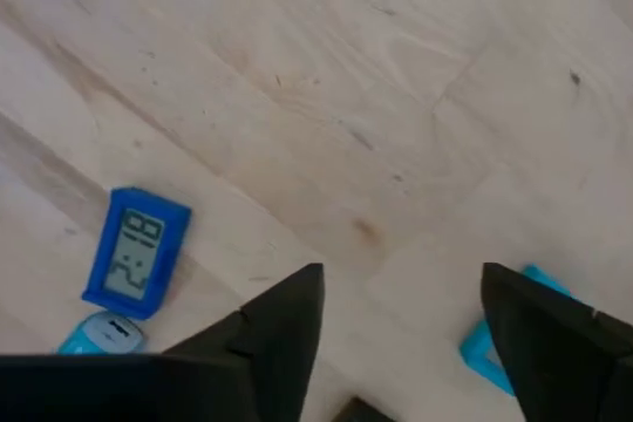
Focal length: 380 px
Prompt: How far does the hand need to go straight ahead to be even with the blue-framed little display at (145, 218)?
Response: Around 83 mm to go.

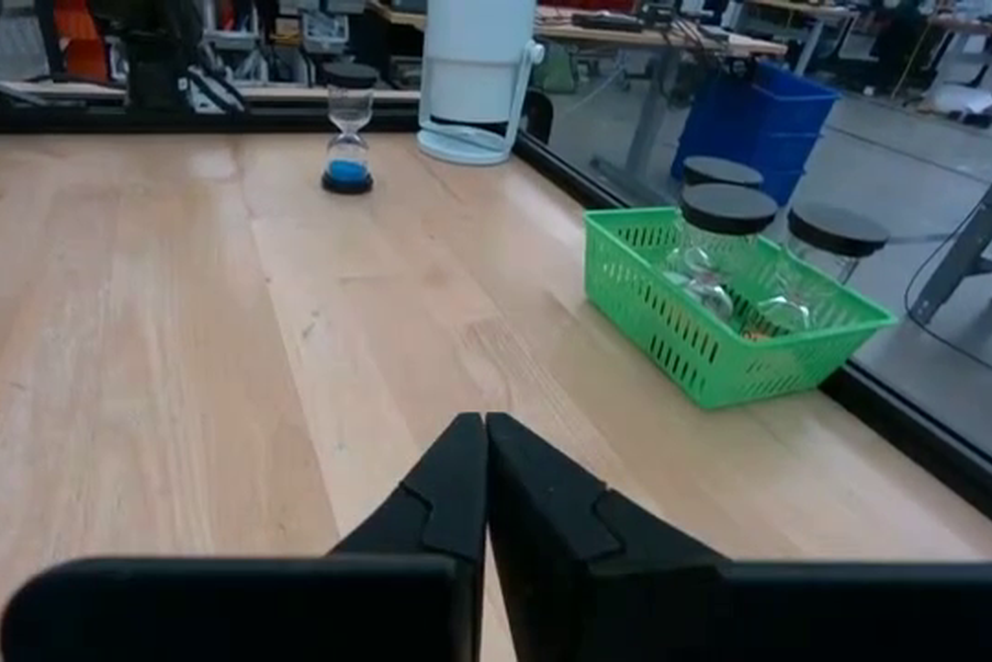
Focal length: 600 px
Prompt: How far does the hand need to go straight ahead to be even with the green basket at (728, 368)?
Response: Around 183 mm to go.

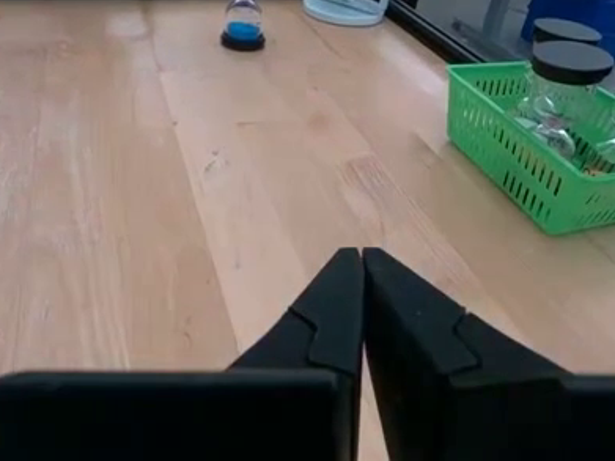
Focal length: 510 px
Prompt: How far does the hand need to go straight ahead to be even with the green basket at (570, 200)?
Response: Around 184 mm to go.

